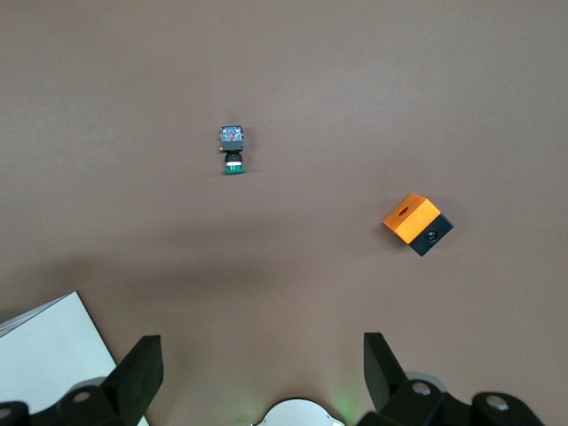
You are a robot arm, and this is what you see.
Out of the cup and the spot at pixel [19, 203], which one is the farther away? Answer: I can't spot any cup.
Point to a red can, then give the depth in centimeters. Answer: I can't answer that: there isn't a red can in the photo.
Quick one: depth of the spot at pixel [314, 156]? Answer: Roughly 59.9 centimeters.
Is the camera more than 30 centimeters away from the spot at pixel [263, 133]? Answer yes or no. Answer: Yes
Locate the block and estimate the distance from the camera (centimeters). Answer: [417, 223], 54.0 centimeters
